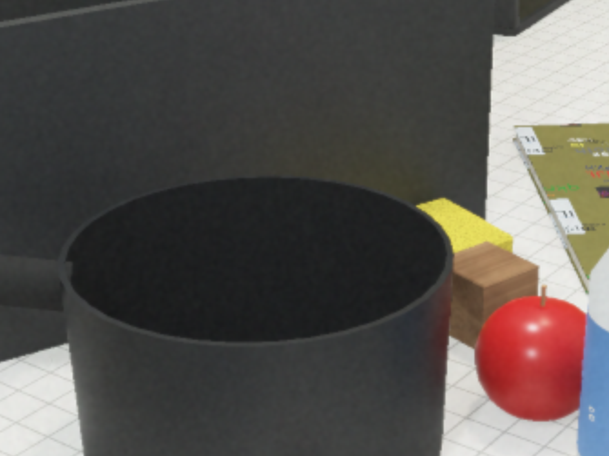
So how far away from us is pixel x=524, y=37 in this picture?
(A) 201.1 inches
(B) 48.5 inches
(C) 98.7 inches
(B)
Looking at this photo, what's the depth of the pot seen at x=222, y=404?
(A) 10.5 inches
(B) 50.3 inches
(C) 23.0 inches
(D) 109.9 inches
(C)
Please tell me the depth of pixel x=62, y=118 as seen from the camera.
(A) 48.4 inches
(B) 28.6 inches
(B)
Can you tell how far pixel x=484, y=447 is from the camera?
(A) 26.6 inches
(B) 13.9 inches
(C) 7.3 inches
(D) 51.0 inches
(A)
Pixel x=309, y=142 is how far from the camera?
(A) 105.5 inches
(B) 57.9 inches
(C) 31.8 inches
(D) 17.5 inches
(C)
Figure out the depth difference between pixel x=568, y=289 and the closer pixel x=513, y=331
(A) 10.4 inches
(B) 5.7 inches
(B)
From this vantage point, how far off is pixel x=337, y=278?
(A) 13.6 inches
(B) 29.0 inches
(B)
